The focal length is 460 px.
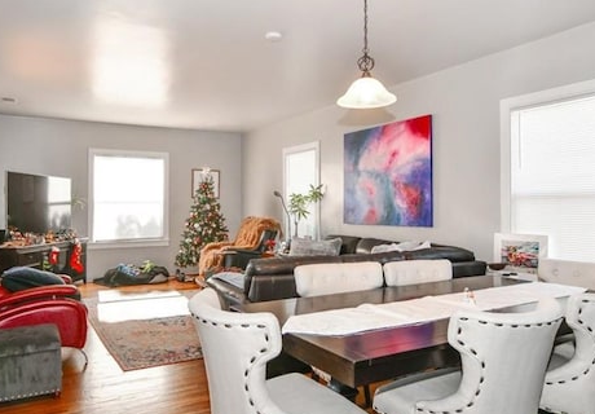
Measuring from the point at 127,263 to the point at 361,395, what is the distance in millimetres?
5735

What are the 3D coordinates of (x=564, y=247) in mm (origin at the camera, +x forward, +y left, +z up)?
(3894, -2181, -332)

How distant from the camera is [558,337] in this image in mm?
2296

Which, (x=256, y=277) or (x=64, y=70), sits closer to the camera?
(x=256, y=277)

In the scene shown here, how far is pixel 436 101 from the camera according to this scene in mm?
4933

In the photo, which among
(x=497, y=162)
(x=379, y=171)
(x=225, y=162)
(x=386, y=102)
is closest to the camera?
(x=386, y=102)

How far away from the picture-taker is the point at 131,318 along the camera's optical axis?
5.10 meters

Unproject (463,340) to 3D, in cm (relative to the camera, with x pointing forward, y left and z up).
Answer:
(167, -59, -47)

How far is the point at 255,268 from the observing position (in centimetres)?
324

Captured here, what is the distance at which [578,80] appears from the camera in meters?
3.73

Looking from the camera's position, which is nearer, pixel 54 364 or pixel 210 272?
pixel 54 364

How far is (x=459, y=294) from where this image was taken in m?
2.70

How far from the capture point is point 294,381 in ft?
6.83

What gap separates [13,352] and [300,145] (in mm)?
4917

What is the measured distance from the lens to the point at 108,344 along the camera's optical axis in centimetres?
417

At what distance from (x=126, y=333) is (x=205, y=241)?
3.34 meters

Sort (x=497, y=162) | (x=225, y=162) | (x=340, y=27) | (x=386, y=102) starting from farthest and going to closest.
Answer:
(x=225, y=162), (x=497, y=162), (x=340, y=27), (x=386, y=102)

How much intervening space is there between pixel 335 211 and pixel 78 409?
13.7 ft

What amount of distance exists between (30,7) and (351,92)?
2.37m

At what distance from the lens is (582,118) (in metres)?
3.75

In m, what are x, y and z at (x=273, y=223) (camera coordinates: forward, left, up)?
(7.16, 0.38, -0.25)

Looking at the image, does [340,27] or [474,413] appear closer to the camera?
[474,413]

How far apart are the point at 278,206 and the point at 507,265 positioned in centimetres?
424
